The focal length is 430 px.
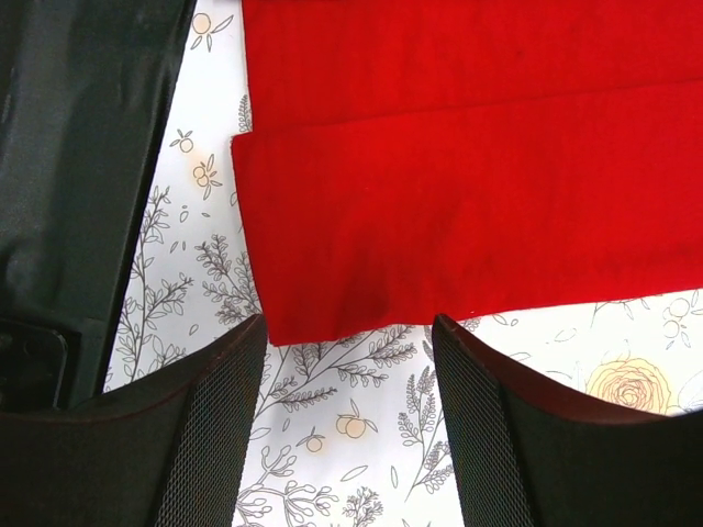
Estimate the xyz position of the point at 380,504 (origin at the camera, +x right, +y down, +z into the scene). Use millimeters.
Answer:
(13, 110, 200)

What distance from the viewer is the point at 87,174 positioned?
18.6cm

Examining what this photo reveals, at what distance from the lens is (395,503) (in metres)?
0.20

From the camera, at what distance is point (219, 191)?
188 mm

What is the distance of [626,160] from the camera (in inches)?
7.39

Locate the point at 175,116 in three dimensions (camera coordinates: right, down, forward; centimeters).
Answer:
(-7.6, -6.5, 18.5)

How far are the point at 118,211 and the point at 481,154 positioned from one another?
0.16 metres

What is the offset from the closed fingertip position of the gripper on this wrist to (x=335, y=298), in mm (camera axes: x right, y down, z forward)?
(-6, -6, 38)

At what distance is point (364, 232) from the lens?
0.19 m

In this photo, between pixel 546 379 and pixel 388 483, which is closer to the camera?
pixel 546 379

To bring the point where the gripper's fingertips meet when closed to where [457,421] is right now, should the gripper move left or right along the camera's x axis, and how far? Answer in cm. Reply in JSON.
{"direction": "right", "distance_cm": 2.9}

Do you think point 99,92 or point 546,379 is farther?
point 99,92

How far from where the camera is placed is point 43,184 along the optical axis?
186mm

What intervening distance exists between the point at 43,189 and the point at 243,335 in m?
0.13

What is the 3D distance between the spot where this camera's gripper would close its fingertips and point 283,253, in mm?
51

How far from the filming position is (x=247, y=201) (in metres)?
0.18

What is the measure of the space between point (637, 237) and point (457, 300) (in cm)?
8.5

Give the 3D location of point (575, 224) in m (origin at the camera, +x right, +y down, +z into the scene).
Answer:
(0.098, -0.019, 0.189)

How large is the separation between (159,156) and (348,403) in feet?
0.45

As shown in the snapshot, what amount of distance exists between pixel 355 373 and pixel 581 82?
0.16 metres

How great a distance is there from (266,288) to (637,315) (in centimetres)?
16.9

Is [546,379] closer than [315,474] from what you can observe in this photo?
Yes

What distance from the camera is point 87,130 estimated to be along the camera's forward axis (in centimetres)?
18.5

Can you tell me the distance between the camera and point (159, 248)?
189 mm

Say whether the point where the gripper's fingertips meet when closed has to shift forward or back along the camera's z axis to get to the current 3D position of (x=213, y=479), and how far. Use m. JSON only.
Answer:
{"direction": "back", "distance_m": 0.055}
